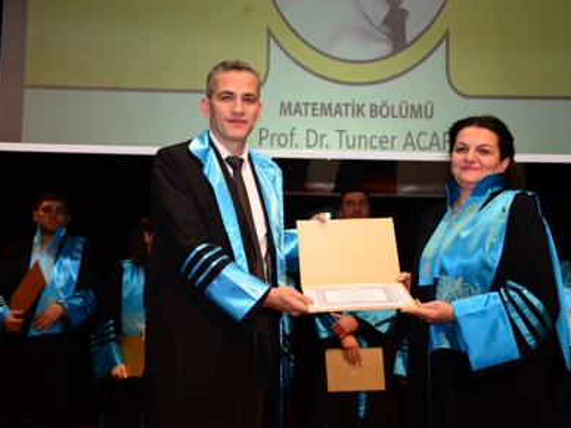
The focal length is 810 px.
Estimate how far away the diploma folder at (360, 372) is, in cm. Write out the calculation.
Opposite edges: (325, 369), (384, 369)
Actual size ≈ 32.4 cm
Size in pixels = 384 - 325 = 59 px
Distance from the camera = focal length × actual size / size in pixels = 810 × 32.4 / 59 = 444.8 cm
